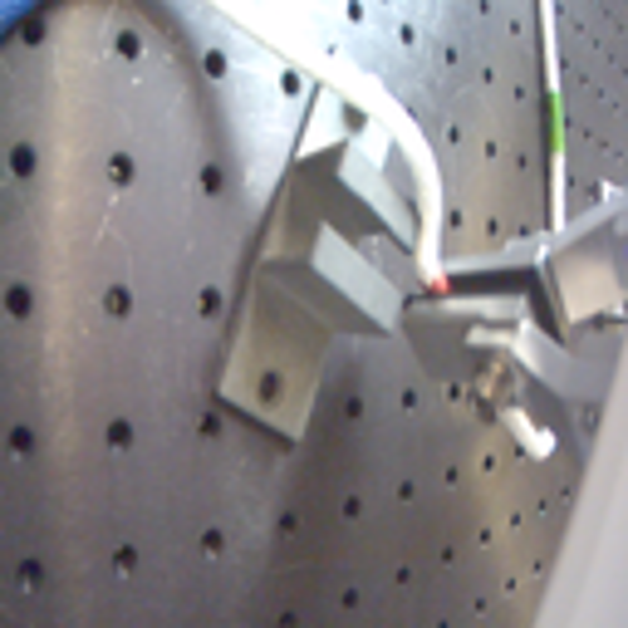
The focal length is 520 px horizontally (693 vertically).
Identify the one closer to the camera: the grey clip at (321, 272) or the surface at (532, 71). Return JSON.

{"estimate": "grey clip at (321, 272)"}

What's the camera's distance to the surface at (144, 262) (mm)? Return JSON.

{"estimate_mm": 121}

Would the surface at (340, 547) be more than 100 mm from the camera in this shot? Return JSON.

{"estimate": true}

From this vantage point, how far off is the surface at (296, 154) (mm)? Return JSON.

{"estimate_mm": 144}

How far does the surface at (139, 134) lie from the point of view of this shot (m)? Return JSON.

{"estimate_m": 0.120}

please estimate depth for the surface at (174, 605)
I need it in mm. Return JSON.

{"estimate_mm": 126}

